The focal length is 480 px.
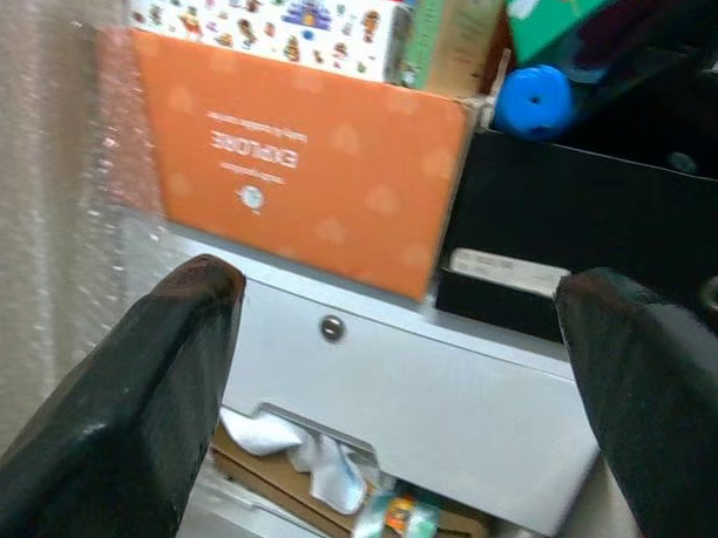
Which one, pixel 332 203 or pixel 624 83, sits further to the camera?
pixel 332 203

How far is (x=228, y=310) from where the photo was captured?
3.46 inches

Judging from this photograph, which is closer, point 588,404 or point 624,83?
point 588,404

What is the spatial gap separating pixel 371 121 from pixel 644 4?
18.9 cm

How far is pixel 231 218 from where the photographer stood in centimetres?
36.7

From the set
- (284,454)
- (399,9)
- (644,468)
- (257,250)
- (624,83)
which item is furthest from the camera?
(284,454)

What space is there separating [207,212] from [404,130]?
0.555 feet

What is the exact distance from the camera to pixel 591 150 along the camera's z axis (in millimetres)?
265

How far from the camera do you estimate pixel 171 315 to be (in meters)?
0.069

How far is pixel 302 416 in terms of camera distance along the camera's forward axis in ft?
1.471

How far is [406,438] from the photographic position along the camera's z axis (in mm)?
413

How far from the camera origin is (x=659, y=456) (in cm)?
6.8

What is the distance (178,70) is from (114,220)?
119 millimetres

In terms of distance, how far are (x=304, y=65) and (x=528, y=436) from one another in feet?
1.061

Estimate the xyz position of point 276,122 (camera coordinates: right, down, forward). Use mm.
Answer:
(-56, -100, 323)

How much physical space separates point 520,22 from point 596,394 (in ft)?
1.137

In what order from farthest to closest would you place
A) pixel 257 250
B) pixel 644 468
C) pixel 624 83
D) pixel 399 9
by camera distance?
pixel 257 250, pixel 399 9, pixel 624 83, pixel 644 468

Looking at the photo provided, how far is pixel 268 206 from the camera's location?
1.159 ft

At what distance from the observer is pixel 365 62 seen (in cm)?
31.9

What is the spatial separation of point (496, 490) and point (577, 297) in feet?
1.205

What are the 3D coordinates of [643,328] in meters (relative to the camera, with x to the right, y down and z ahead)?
(0.043, 0.009, 0.071)

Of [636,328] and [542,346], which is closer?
[636,328]

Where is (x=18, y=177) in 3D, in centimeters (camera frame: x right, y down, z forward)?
(-20.7, -5.6, 29.2)
